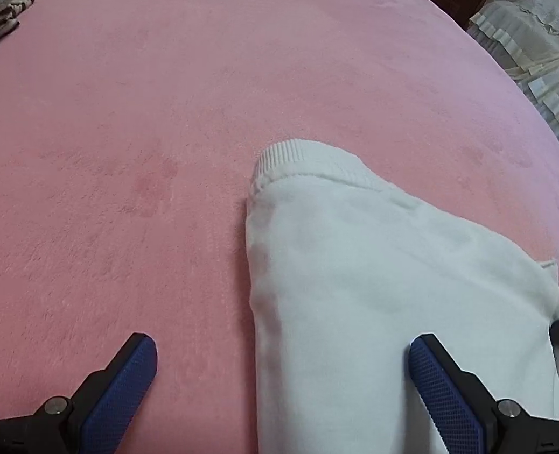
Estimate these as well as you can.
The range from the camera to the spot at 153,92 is 7.5 inches.
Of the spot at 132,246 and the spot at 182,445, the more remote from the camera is the spot at 132,246.
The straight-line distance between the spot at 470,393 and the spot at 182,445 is 3.7 inches.
